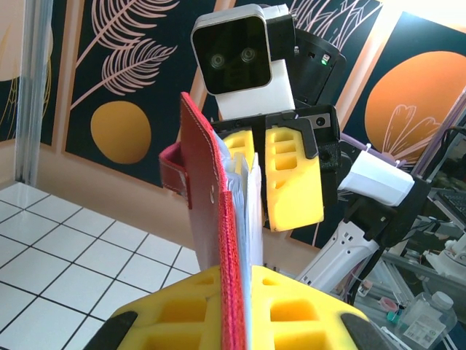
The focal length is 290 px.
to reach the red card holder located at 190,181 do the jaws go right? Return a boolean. false
